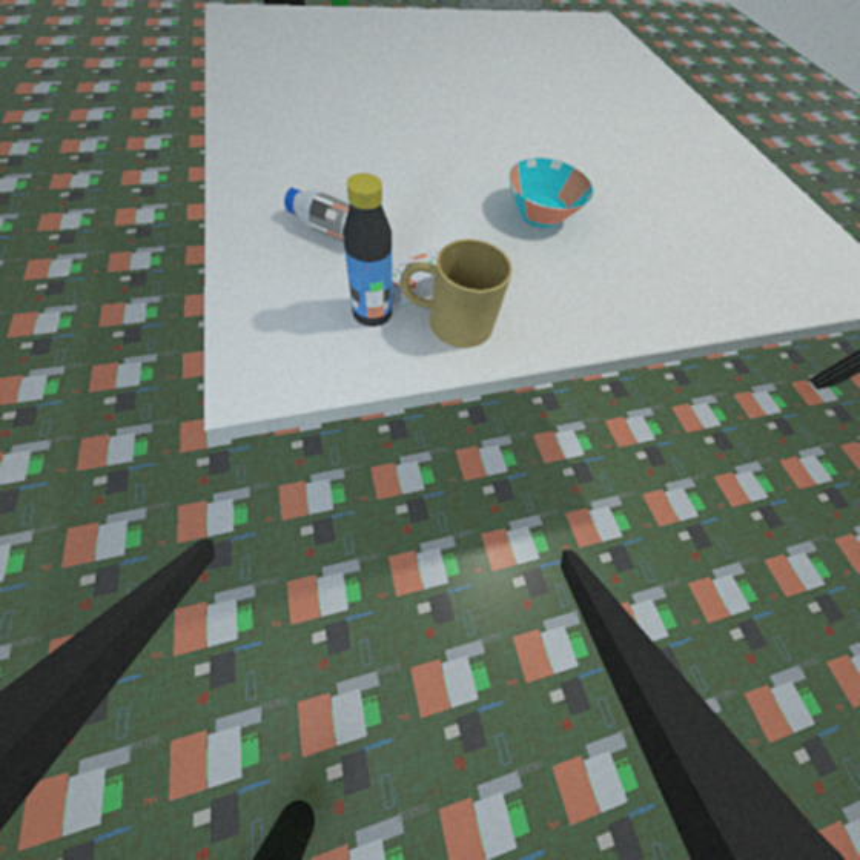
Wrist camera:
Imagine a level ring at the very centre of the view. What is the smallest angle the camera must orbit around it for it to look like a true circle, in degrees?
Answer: approximately 28°
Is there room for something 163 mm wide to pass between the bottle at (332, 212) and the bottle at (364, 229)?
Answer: no
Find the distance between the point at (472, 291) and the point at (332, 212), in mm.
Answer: approximately 231 mm
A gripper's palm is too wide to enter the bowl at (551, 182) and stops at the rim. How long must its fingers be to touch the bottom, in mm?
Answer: approximately 39 mm
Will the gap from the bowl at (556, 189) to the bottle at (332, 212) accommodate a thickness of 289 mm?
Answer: no
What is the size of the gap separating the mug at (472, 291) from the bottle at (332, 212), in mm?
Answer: approximately 113 mm
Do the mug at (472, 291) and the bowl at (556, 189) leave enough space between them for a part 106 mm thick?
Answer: yes
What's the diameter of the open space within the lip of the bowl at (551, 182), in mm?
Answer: approximately 116 mm
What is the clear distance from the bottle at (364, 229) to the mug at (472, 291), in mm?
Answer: approximately 8 mm
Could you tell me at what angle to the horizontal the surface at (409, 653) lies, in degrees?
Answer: approximately 0°
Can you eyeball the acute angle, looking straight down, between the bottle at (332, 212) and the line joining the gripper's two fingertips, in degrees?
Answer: approximately 25°
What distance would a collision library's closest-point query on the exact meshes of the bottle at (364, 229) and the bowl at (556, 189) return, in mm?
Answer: approximately 230 mm
